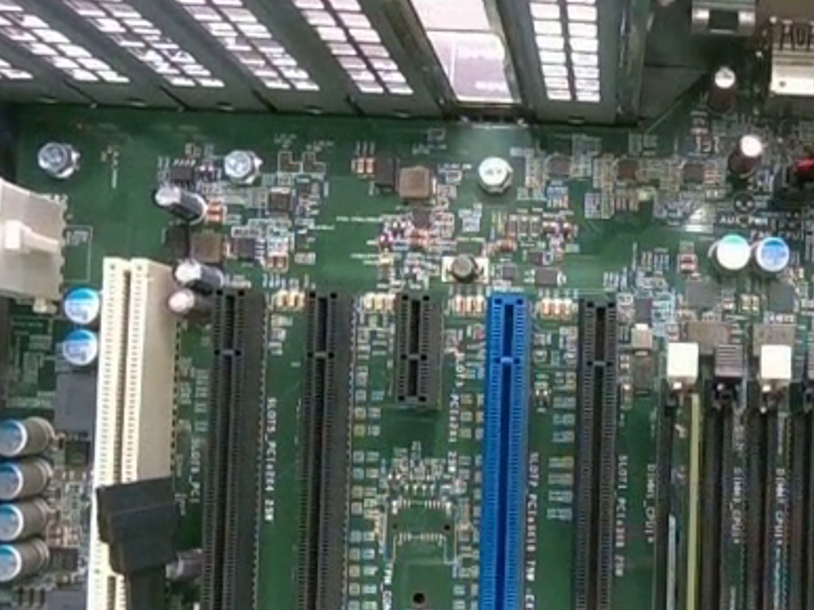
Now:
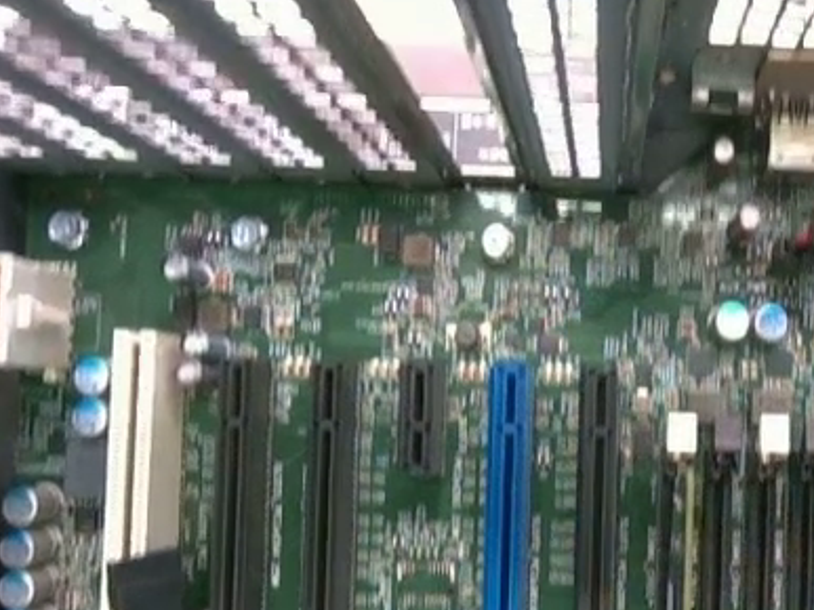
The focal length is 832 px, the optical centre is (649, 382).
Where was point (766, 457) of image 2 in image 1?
[768, 386]
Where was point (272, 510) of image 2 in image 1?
[266, 445]
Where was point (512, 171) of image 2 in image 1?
[510, 101]
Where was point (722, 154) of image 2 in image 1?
[723, 82]
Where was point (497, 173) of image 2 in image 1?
[495, 102]
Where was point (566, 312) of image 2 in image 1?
[565, 245]
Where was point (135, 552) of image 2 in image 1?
[126, 480]
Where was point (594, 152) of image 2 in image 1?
[592, 74]
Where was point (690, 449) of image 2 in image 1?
[691, 376]
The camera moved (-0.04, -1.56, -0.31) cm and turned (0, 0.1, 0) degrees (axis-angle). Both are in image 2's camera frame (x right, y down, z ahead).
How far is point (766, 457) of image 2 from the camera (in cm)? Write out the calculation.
In image 1: (768, 386)
Lens distortion: small
Without the rotation = (768, 386) rotated by (0, -0.1, 0) degrees = (767, 386)
Disparity in y = 386 - 457 = -71 px
Pixels from centre = 386 - 382 = 4 px
Depth = (focal length * move down - pixels from centre * move ahead) / disparity = (832 * (-1.56) - 4 * (-0.31)) / (-71) = (-1297.92 - (-1.24)) / (-71) = -1296.68 / (-71) = 18.3 cm
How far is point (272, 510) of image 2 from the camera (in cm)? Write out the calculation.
In image 1: (266, 445)
Lens distortion: small
Without the rotation = (266, 445) rotated by (0, -0.1, 0) degrees = (264, 445)
Disparity in y = 445 - 510 = -65 px
Pixels from centre = 445 - 382 = 63 px
Depth = (focal length * move down - pixels from centre * move ahead) / disparity = (832 * (-1.56) - 63 * (-0.31)) / (-65) = (-1297.92 - (-19.53)) / (-65) = -1278.39 / (-65) = 19.7 cm
